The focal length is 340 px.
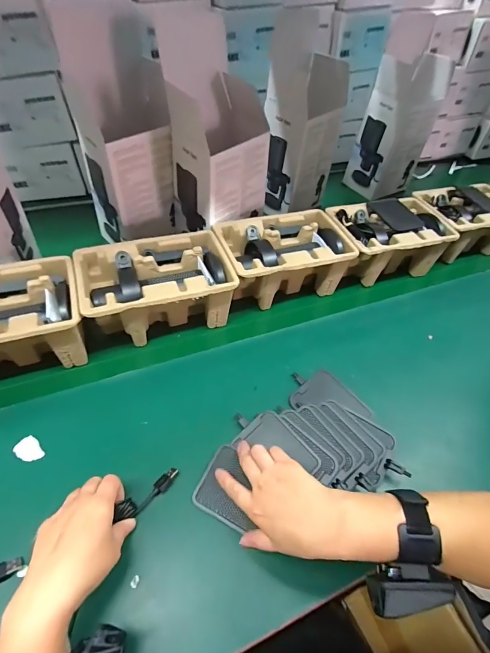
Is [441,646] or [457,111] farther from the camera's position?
[457,111]

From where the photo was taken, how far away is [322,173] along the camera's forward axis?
80.7 centimetres

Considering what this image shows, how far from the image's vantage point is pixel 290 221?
0.656m

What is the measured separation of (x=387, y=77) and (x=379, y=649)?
40.96 inches

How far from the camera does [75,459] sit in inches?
17.08

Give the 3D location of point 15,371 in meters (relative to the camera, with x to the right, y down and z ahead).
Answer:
(-0.344, 0.068, 0.516)

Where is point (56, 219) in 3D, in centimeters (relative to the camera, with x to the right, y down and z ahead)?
(-43.7, -24.7, 79.9)

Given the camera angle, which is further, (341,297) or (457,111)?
(457,111)

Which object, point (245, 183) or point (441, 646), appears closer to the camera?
point (441, 646)

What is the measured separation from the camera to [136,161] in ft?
1.870

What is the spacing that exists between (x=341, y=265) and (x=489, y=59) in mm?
958

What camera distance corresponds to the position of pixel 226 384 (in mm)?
520

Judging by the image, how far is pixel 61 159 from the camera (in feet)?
2.412

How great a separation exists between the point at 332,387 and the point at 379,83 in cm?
74.6

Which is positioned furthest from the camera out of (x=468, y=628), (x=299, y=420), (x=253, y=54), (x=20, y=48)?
(x=253, y=54)

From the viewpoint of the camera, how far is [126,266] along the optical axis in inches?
21.60

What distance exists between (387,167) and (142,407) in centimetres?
83.2

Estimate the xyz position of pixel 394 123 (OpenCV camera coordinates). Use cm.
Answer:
(35.3, -48.0, 81.5)

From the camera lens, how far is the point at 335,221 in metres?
0.653

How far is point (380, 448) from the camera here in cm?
44.9

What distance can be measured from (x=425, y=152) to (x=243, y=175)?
2.900 ft

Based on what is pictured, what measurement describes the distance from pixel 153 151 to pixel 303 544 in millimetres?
601

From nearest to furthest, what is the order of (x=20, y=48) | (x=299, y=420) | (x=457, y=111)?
(x=299, y=420) → (x=20, y=48) → (x=457, y=111)
